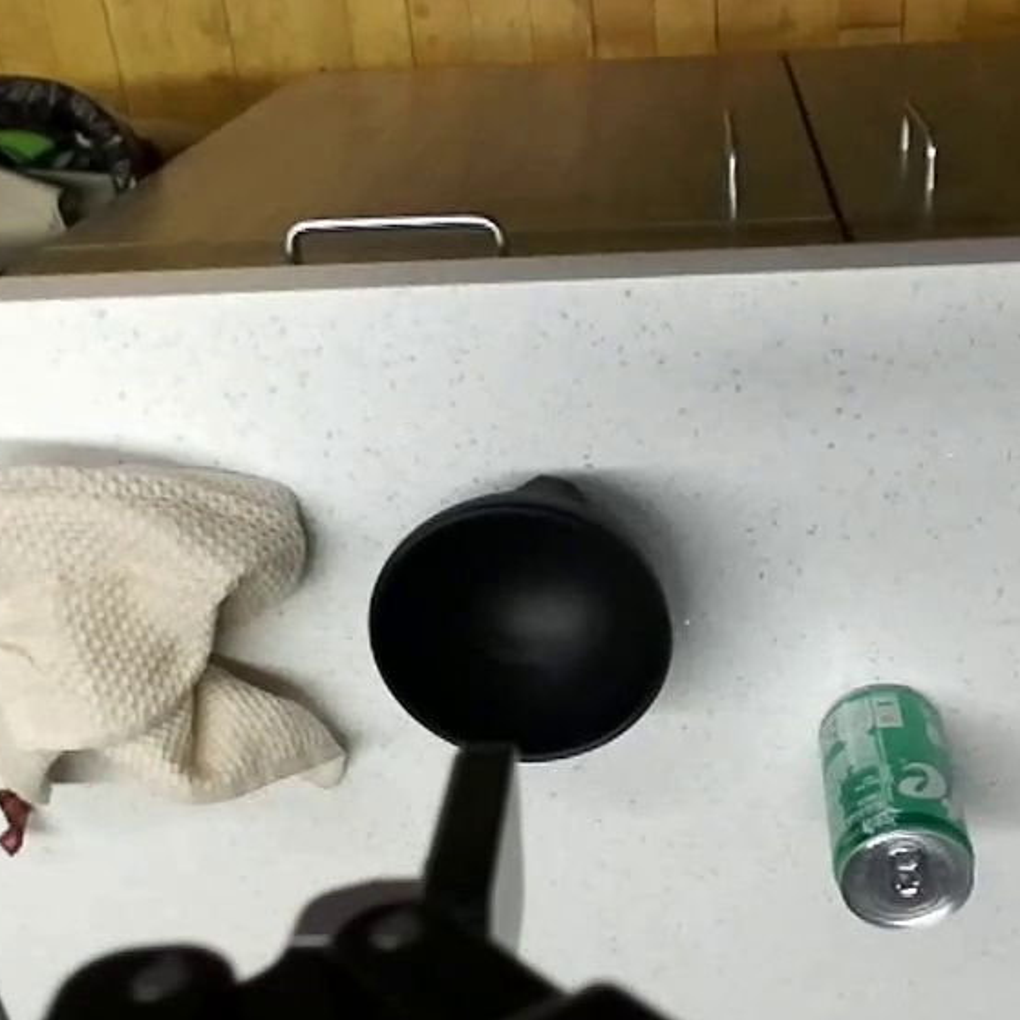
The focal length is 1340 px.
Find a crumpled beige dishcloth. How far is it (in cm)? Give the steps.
Position in the image: (103, 620)
Edges: (85, 462), (137, 780)
Apparent size = sqrt((137 - 85)^2 + (780 - 462)^2) = 322 px
True size ≈ 13.5 cm
Distance from the camera = focal length * true size / apparent size = 1340 * 13.5 / 322 = 56.2 cm
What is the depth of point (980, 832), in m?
0.655
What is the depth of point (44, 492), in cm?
52.0
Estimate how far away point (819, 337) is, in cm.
52.6
